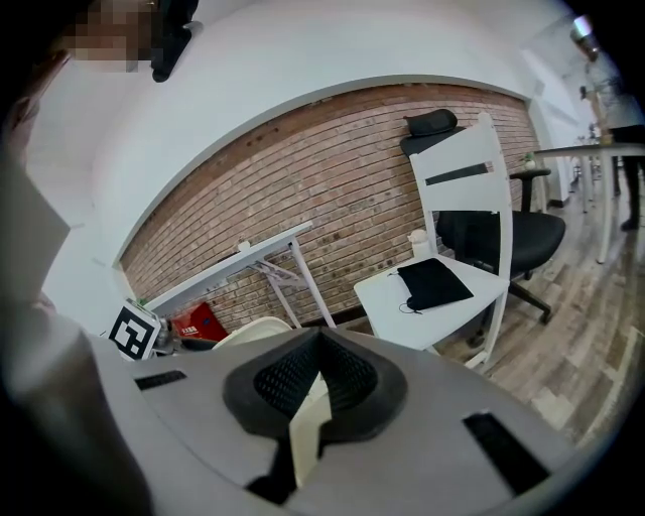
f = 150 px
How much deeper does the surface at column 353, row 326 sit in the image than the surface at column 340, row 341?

~861 mm

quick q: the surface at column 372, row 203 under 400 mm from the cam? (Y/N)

N

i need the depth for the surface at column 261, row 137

~750 mm

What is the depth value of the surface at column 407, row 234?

~873 mm

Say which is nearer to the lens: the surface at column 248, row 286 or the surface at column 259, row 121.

The surface at column 259, row 121

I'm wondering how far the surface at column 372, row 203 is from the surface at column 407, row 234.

~298 mm

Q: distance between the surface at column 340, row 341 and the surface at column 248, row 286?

~1048 mm

